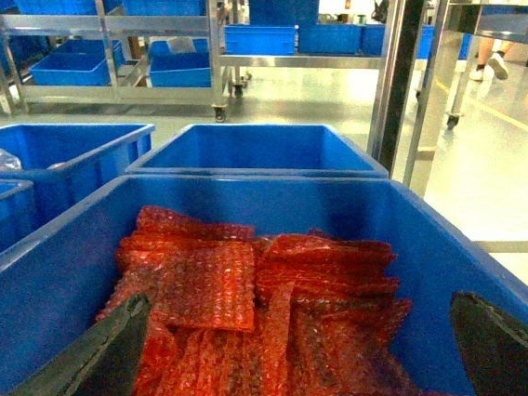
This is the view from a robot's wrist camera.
Does the blue tray at (47, 285) lie on the left-hand or right-hand side of the gripper? Left
Along the gripper's pointing direction, would the blue tray at (47, 285) lie beyond a 2.4 inches advance? Write 1 for yes and 0 for no. 1
